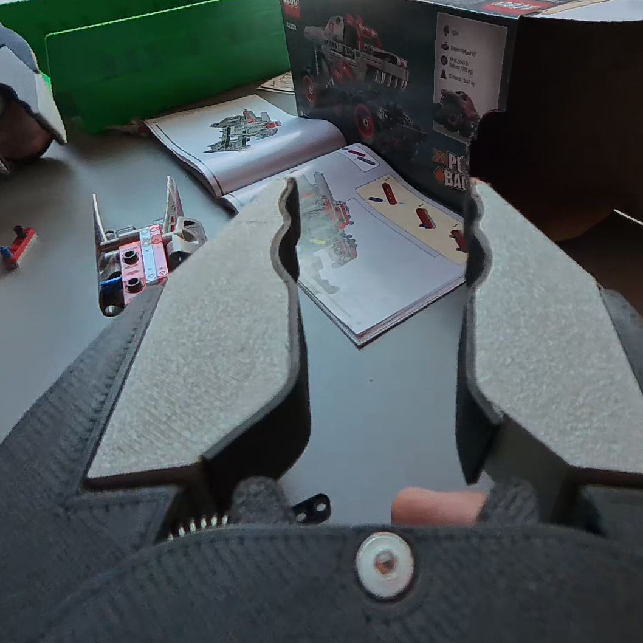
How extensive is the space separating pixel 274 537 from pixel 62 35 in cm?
51.8

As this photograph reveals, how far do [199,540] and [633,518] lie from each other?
0.049 metres

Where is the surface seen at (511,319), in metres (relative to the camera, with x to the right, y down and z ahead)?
(0.034, -0.001, 0.083)

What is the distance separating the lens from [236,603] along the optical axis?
0.179 ft

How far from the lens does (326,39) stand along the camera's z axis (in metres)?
0.368

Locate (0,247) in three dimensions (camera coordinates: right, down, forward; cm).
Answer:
(-21.1, -5.7, 35.5)

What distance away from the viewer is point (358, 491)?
22.0 cm

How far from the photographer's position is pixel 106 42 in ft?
1.491

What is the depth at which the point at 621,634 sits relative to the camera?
0.048 meters

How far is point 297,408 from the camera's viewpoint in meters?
0.080

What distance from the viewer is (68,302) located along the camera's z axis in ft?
1.082

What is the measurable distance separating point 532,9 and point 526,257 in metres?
0.219

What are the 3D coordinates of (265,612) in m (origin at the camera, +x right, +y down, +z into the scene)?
(-0.004, 0.026, 0.054)

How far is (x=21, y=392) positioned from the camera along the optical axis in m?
0.285

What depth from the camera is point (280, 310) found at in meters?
0.090
